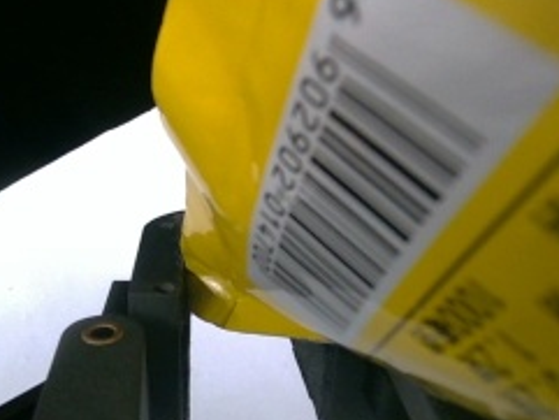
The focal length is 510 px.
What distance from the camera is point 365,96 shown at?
4.7 centimetres

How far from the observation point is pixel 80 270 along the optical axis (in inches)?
11.01

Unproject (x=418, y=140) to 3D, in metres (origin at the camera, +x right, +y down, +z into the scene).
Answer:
(0.012, -0.006, 0.046)

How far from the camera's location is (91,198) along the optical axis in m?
0.32

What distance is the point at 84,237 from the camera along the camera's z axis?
0.973ft

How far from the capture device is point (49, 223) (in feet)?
1.01

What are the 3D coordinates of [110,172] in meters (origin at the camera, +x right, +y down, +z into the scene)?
(-0.116, -0.026, 0.333)

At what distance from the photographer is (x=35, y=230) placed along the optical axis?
30.6 centimetres

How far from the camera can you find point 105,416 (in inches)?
2.17

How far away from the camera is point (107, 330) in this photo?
71 millimetres

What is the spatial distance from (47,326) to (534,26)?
27.2 centimetres

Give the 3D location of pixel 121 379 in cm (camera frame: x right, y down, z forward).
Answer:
(-2.0, 2.1, 6.1)

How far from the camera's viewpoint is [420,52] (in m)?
0.04
